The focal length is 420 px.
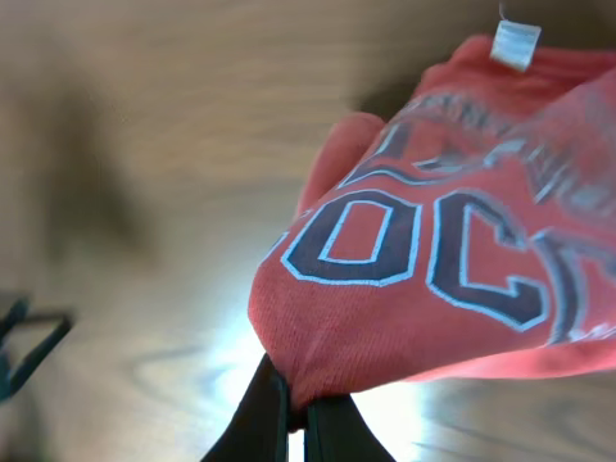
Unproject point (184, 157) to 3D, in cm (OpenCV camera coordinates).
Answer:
(-13.0, -7.7, 43.0)

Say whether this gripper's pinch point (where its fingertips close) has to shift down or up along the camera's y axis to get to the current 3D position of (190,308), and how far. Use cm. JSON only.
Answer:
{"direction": "down", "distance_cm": 4.9}

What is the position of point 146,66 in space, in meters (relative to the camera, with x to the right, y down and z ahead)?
(-0.170, -0.174, 0.432)

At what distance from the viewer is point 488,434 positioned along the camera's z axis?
0.386 meters

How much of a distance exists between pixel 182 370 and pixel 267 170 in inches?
9.32

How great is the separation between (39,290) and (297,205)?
1.100 ft

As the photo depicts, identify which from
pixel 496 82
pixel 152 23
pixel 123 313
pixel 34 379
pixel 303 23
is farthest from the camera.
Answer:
pixel 34 379

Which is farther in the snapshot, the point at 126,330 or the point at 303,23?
the point at 126,330

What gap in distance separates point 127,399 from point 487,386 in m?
0.383

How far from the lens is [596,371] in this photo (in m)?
0.361

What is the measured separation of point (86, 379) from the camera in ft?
1.575

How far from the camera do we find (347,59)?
1.270 ft

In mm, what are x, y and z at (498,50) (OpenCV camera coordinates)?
(158, -150, 349)

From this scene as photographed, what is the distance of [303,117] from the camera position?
400 millimetres

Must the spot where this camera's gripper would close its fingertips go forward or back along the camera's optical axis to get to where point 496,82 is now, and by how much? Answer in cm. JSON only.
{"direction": "forward", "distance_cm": 25.4}

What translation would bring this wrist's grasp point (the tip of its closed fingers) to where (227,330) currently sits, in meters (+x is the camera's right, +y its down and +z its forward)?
(-0.081, 0.070, 0.340)

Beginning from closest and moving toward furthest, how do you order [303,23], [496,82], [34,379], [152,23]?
[496,82] → [303,23] → [152,23] → [34,379]

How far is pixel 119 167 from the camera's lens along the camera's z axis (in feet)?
1.470

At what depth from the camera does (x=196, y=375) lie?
1.467 feet

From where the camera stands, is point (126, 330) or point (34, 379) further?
point (34, 379)

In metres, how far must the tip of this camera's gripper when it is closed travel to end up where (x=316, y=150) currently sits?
0.325

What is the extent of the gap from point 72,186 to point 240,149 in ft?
0.684

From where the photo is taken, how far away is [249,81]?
409 mm

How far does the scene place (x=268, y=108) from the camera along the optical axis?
16.01 inches

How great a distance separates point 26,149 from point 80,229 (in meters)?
0.117

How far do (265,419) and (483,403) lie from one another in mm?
384
